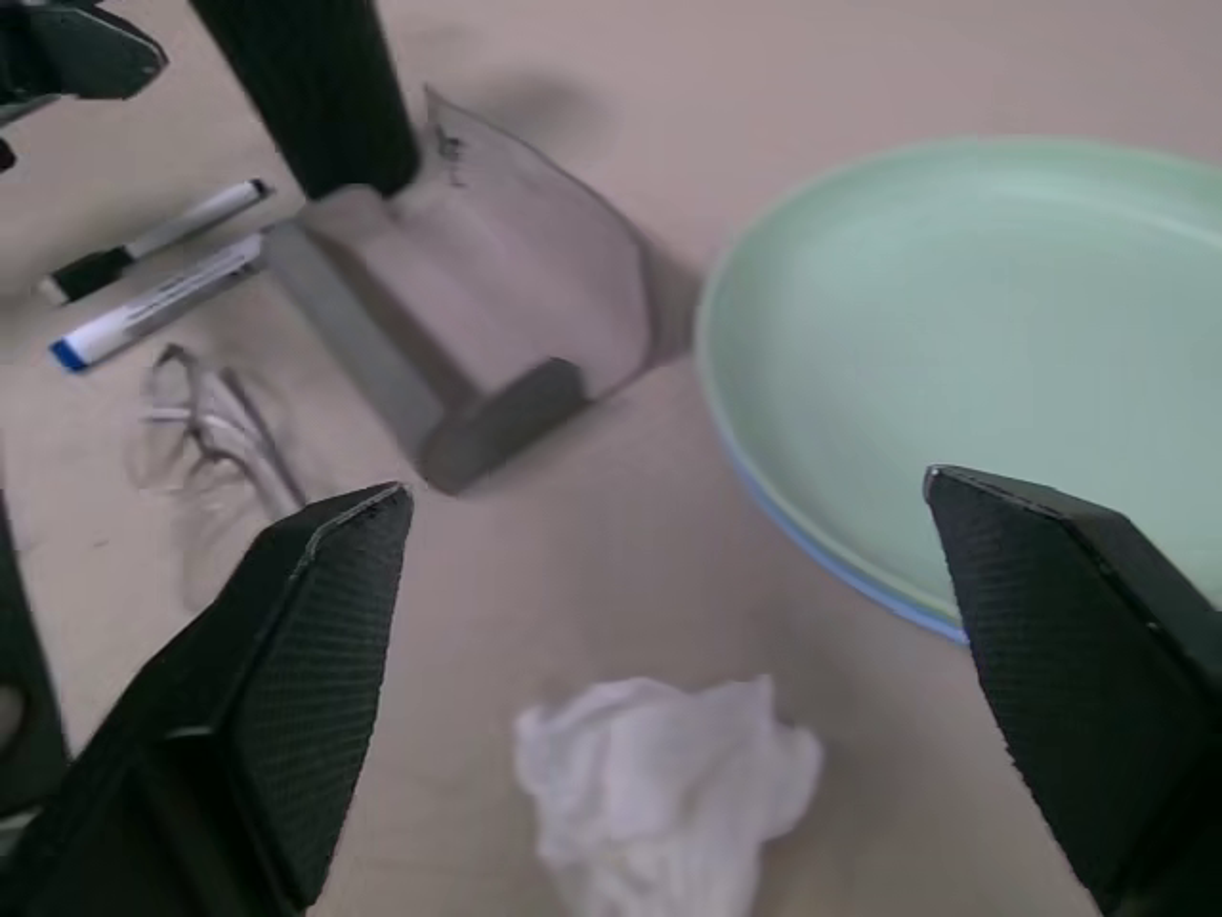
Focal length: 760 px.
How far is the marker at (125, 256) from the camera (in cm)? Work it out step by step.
True size ≈ 11.9 cm
Endpoints: (46, 296), (267, 185)
Apparent size = √((267 - 46)² + (296 - 185)²) = 247 px
Distance = focal length × true size / apparent size = 760 × 11.9 / 247 = 36.6 cm
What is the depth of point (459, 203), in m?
0.360
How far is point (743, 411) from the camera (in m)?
0.221
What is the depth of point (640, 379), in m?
0.262
